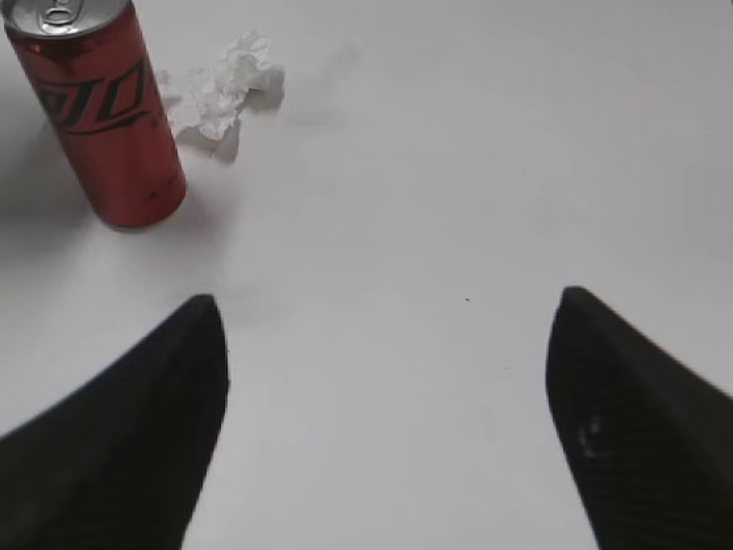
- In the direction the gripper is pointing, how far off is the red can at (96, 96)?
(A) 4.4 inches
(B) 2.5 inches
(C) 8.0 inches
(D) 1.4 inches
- (C) 8.0 inches
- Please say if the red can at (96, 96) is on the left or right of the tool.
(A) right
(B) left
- (B) left
